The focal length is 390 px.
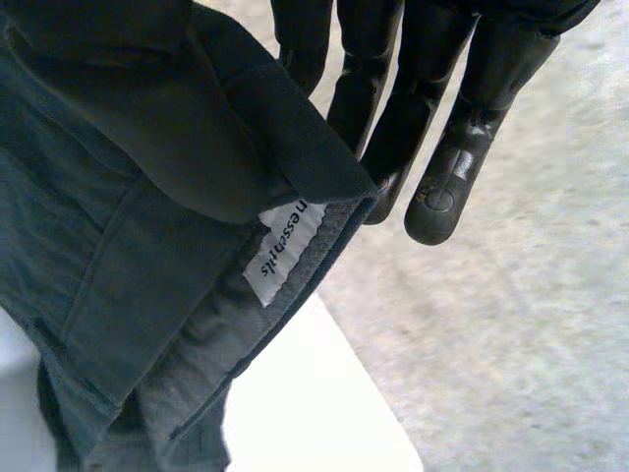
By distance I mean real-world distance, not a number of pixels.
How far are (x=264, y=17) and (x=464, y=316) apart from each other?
2.088 ft

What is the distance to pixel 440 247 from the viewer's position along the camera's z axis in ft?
2.12

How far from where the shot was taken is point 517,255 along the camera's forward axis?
605mm

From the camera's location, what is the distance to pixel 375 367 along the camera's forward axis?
0.71 meters

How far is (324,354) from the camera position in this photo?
660 millimetres

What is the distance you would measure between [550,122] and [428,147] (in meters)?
0.18

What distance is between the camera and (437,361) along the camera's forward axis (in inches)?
26.40

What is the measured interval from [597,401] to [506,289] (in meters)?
0.21

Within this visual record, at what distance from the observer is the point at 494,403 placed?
0.65 metres

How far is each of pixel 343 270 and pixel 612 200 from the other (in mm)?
424

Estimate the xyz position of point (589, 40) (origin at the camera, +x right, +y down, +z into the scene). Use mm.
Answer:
(392, -270, 540)

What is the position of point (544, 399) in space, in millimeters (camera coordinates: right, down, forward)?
(376, 268, 616)

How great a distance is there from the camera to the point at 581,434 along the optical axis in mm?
603

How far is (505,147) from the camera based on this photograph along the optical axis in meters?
0.59

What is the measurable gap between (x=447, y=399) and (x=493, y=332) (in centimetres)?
14.7

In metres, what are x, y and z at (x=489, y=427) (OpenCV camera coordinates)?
(0.304, 0.330, 0.652)

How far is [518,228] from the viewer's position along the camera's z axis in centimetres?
60.0

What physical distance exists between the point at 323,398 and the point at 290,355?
87mm
